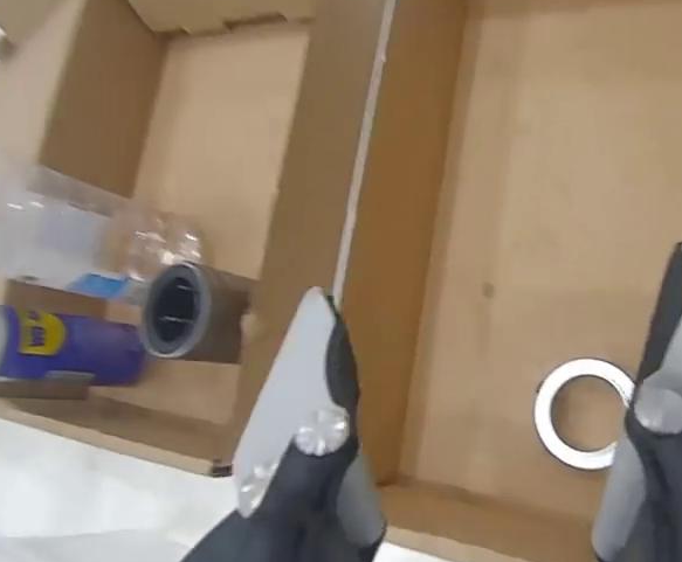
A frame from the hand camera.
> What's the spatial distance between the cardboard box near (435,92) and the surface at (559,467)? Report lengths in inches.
8.3 inches
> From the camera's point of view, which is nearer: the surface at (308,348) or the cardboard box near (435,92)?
the surface at (308,348)
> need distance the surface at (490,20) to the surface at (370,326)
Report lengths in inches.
7.7 inches
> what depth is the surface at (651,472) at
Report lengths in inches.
2.8 inches
